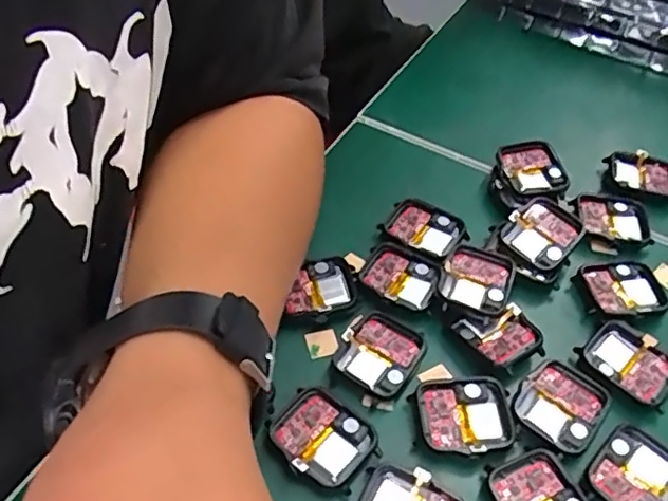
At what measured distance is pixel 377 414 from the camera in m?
0.31

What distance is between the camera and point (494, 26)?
0.55 meters

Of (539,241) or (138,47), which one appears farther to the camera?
(539,241)

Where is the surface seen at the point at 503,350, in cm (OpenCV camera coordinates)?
(8.6, 5.1, 32.2)

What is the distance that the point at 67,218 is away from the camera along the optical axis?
245 mm

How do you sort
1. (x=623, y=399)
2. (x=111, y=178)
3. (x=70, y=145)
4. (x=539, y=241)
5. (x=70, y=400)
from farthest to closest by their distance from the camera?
(x=539, y=241) → (x=623, y=399) → (x=111, y=178) → (x=70, y=145) → (x=70, y=400)

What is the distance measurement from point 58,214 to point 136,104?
2.11 inches

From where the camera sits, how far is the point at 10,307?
25.0 cm

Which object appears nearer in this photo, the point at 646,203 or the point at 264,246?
the point at 264,246

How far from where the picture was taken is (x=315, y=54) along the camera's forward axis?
353 millimetres

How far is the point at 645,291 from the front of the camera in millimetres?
353

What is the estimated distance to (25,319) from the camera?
0.26m

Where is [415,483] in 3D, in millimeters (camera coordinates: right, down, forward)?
(36, 101, 275)

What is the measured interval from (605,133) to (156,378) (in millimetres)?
395

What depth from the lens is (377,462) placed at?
0.28 meters

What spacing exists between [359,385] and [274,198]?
10.0 centimetres

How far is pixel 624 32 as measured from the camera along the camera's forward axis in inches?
20.09

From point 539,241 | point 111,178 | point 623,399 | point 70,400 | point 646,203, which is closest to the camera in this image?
point 70,400

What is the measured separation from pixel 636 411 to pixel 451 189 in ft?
0.59

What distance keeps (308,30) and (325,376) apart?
0.610ft

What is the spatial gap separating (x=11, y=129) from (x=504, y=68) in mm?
404

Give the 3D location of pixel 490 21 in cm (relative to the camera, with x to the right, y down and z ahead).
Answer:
(13.6, -19.8, 54.9)

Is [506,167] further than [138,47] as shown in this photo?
Yes
